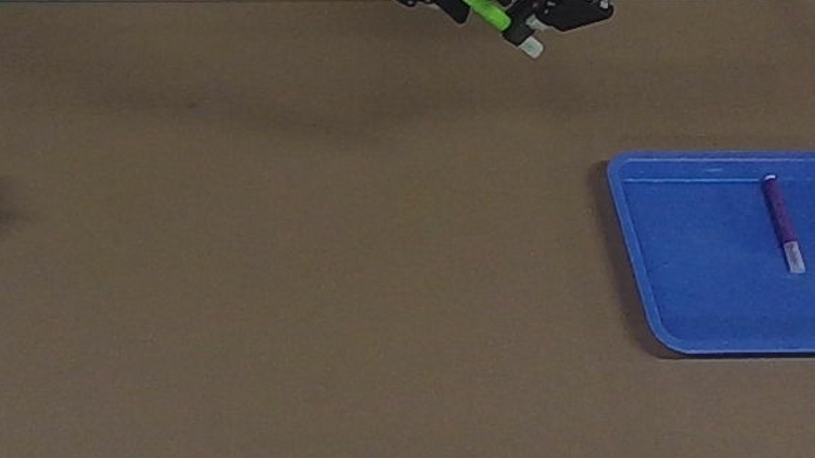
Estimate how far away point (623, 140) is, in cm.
110.0
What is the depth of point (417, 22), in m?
1.217
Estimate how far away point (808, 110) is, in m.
1.139
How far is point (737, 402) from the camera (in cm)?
89.8
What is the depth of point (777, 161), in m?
1.063
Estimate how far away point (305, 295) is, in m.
0.965
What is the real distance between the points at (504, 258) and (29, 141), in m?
0.612
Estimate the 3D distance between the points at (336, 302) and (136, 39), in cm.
48.9
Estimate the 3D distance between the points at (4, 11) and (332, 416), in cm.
74.3
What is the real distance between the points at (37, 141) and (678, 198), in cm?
81.0
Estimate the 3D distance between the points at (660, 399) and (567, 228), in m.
0.221
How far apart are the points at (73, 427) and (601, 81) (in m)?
0.803
